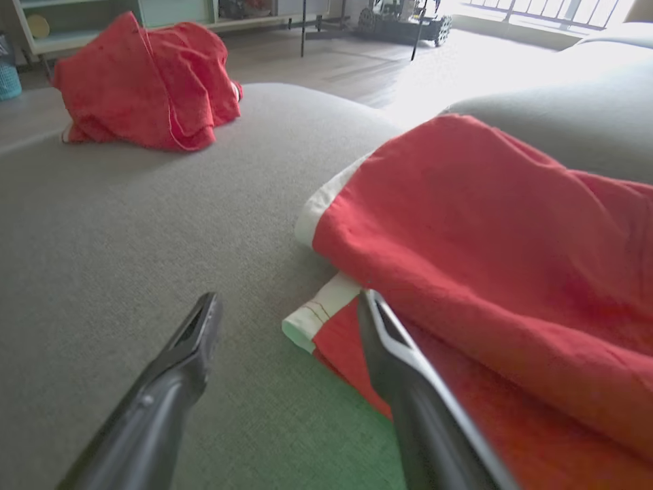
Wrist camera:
the red garment at (142, 84)_width	163 millimetres
